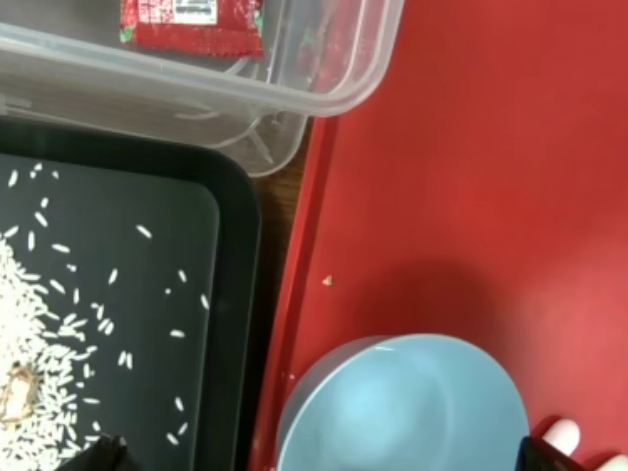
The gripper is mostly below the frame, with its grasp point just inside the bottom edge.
please estimate depth for the red wrapper
In cm, please. 21.2
Alignment to the red wrapper, two components please: lateral and vertical. In cm, please. Count right and up as positive. -5.4, +7.2
Measure the sideways offset of the black tray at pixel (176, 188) from the jaws. In cm, please. Positive means right. -6.3
Forward gap along the approach axis between gripper tips and the black tray, in cm? 15.1
